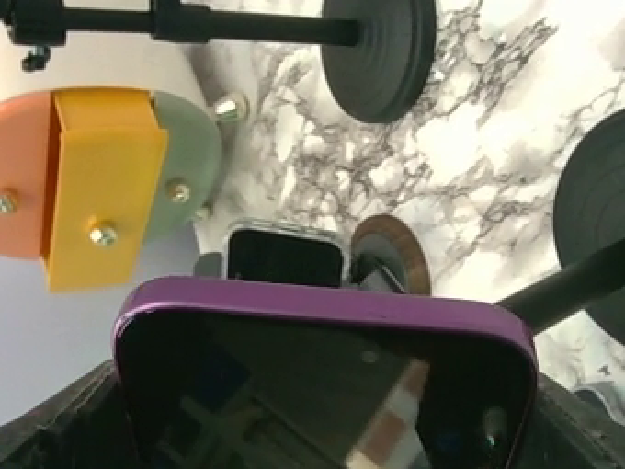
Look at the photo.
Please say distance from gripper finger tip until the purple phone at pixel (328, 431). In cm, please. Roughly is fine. 2 cm away.
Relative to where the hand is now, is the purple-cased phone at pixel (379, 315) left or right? Should be right.
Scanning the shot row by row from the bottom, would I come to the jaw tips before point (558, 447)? No.
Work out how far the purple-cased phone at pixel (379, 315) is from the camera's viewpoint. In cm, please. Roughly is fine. Close to 12 cm.
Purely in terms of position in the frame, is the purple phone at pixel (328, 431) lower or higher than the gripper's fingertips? In the frame, the purple phone at pixel (328, 431) appears lower than the gripper's fingertips.
